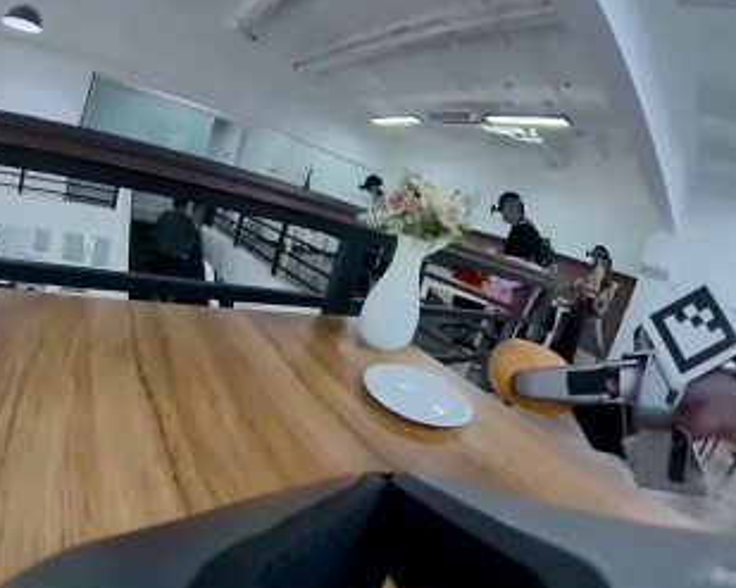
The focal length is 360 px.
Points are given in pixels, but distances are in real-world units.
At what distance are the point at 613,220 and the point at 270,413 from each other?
202.17 inches

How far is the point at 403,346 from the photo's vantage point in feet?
2.112

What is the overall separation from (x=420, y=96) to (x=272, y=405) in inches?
211.25

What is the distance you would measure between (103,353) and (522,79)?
4.716m

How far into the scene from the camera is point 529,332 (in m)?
1.807

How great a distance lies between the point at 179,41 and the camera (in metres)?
4.076

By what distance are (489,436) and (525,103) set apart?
4.750 metres

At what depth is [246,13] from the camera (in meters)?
3.947

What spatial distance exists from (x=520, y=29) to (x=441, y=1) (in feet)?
2.760

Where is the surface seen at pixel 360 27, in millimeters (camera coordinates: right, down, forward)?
(-98, -3374, 3908)

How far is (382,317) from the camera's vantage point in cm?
60.9

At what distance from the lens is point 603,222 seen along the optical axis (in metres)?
4.189

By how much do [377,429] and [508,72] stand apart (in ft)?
14.930

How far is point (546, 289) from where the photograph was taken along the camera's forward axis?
1690 millimetres

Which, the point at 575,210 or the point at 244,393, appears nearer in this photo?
the point at 244,393

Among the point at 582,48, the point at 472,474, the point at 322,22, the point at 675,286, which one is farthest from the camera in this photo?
the point at 322,22

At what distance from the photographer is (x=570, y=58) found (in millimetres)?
2916

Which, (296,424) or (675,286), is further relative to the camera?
(675,286)

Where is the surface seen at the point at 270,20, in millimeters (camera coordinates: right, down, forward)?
(-1380, -3838, 4211)

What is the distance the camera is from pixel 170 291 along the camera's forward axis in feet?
1.987

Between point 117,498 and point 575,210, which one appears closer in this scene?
point 117,498

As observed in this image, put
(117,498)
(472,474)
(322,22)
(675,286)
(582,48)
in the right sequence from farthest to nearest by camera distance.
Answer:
(322,22), (675,286), (582,48), (472,474), (117,498)

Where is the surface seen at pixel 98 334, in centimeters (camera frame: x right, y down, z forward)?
(-31.5, 4.9, 36.5)
